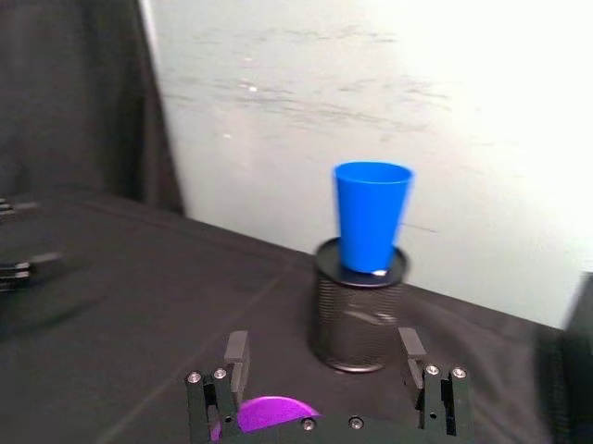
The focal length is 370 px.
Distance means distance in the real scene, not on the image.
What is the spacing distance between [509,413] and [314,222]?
22.94 inches

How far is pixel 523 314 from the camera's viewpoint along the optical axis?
65.5 cm

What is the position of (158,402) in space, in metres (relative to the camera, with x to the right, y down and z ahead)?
(-0.113, 0.150, 0.299)

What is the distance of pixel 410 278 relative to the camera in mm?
754

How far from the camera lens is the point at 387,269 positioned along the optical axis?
31.0cm

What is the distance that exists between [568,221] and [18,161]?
3.224 ft

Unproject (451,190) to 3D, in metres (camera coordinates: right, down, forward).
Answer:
(0.275, -0.057, 0.642)

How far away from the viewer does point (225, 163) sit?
923 mm

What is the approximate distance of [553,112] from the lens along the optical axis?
522mm

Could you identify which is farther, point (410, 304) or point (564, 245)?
point (564, 245)

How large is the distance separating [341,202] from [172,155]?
2.650ft

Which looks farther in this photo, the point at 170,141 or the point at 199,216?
the point at 199,216

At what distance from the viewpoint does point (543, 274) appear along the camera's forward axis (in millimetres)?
611

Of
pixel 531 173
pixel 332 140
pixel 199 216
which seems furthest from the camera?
pixel 199 216

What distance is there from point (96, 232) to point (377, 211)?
0.48 meters

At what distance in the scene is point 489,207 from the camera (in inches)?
24.34

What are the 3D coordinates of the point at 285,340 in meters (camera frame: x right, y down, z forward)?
(-0.010, 0.119, 0.364)

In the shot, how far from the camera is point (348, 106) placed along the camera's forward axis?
68.9cm

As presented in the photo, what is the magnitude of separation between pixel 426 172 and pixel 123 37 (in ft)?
2.39

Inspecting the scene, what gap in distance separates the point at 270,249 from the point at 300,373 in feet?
0.75

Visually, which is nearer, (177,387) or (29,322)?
(177,387)

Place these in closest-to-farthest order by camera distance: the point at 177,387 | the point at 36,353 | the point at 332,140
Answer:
the point at 177,387 < the point at 36,353 < the point at 332,140

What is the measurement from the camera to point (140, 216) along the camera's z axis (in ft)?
2.06
